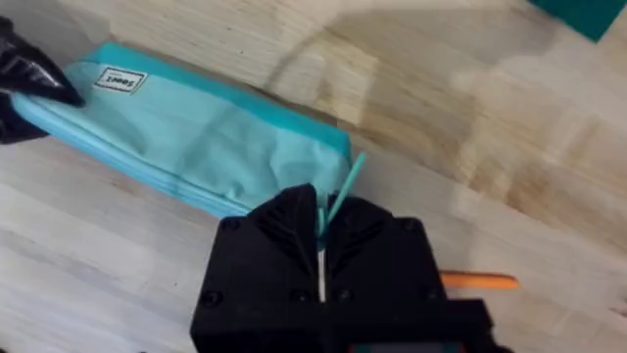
What is the depth value of the spot at pixel <394, 126>, in centimetres?
Answer:
Its depth is about 29.1cm.
Between the spot at pixel <526, 227> and the spot at pixel <94, 20>, what's the distance, in centimetres?
Answer:
roughly 39.7cm
How far would I have to move to get from the spot at pixel <394, 126> to the spot at pixel <52, 47> in a straight line, in centimetres?
Answer:
28.9cm
I need to know if the spot at pixel <526, 227> is closer than 20cm to the camera.
Answer:
no
I'd like the distance from the camera to the spot at pixel <232, 74>. Answer in centimetres.
Answer:
29.0cm.
How far does the camera sit from the spot at pixel <52, 47>, in centimetres?
Answer:
The depth is 29.6cm.
Pick the farther one: the spot at pixel <94, 20> or the spot at pixel <27, 198>.
Answer:
The spot at pixel <27, 198>.
